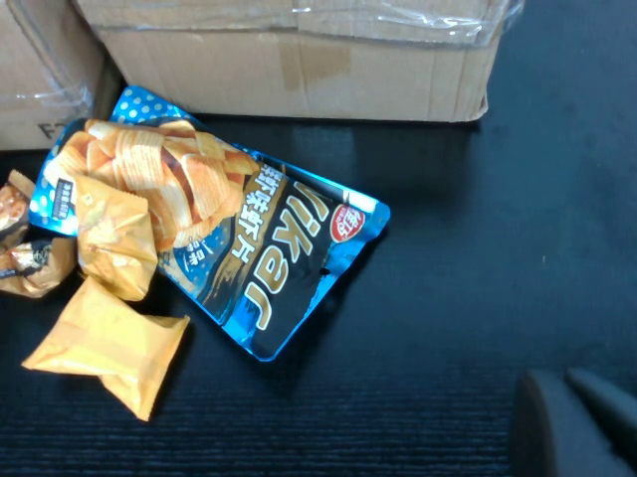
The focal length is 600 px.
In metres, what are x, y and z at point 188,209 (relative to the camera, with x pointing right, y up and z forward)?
(-0.089, 0.030, 0.422)

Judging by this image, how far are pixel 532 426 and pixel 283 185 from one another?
33.3cm

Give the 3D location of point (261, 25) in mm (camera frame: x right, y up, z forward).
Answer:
(-37, 151, 404)

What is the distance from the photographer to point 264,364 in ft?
1.328

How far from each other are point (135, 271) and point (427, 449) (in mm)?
227

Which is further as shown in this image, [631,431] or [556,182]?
[556,182]

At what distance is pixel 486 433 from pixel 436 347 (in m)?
0.061

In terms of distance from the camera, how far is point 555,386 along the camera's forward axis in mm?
105

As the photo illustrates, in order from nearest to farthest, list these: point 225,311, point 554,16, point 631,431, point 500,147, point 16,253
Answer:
1. point 631,431
2. point 225,311
3. point 16,253
4. point 500,147
5. point 554,16

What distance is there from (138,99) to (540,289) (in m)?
0.333

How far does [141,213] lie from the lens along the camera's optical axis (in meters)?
0.417

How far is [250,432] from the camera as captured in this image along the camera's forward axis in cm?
38.6

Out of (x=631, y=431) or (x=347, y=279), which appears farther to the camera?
(x=347, y=279)

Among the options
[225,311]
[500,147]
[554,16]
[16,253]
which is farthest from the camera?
[554,16]

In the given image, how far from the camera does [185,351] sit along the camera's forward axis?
0.414 meters

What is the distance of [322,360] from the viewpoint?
1.324ft

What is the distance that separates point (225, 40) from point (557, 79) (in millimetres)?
271

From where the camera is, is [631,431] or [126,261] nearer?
[631,431]

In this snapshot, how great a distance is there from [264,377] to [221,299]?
0.196 feet

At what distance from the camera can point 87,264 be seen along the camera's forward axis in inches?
16.37

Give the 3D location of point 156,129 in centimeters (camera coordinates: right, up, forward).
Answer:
(-11.8, 9.0, 44.6)

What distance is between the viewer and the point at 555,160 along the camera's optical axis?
0.462 m

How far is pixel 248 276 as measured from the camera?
0.392 m
